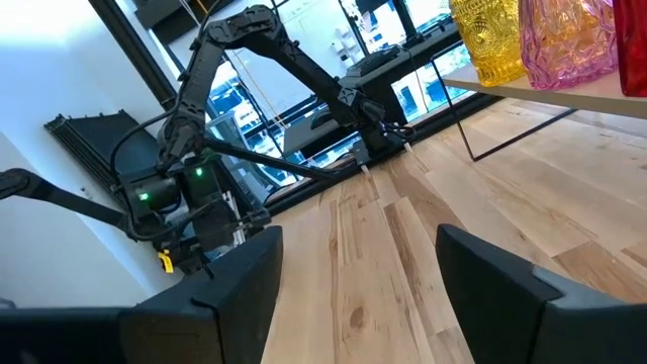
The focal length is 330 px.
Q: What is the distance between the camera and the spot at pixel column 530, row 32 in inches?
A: 9.6
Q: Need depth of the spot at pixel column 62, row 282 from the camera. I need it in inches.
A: 105.3
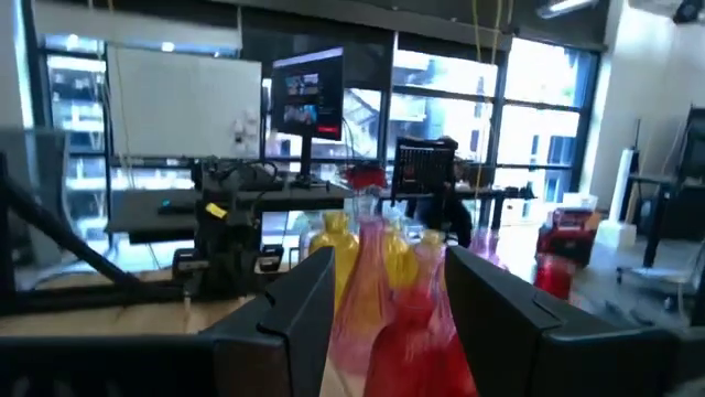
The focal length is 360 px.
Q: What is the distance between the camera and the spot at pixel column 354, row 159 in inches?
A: 169.7
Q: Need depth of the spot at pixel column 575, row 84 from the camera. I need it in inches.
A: 201.0
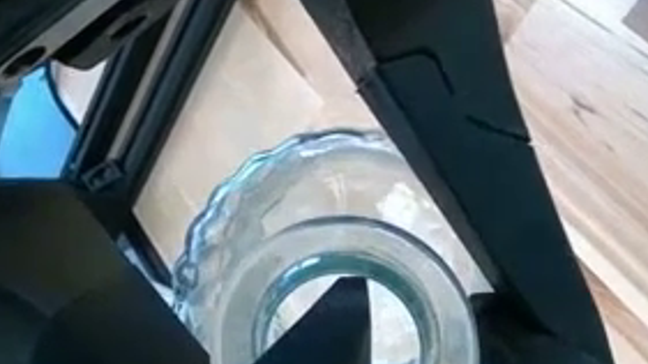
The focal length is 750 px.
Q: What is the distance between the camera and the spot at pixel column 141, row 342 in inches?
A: 4.2
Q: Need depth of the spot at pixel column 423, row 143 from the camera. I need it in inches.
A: 3.4
